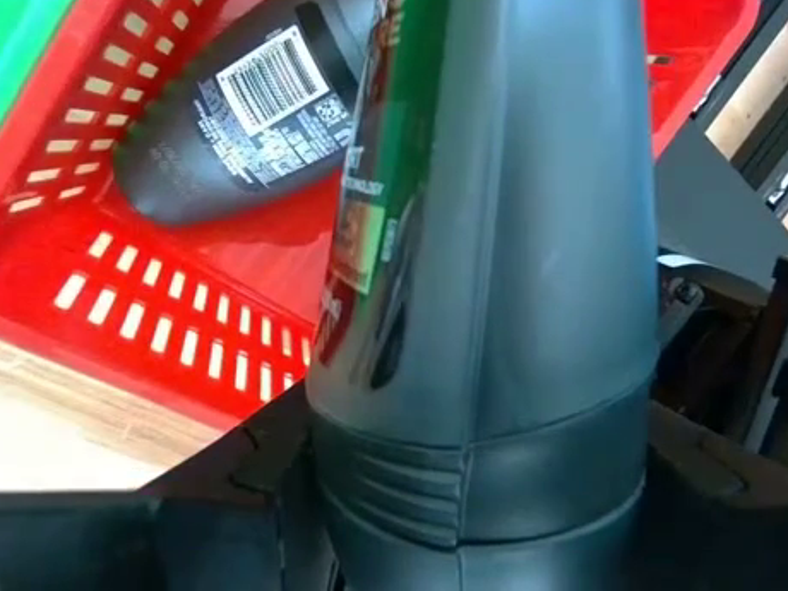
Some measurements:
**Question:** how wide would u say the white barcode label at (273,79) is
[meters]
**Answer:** 0.015 meters

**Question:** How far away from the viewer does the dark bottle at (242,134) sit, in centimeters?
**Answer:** 12.8 centimeters

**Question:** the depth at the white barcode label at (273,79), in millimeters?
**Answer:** 121 millimeters

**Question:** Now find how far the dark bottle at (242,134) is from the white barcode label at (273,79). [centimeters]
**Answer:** 1.5 centimeters

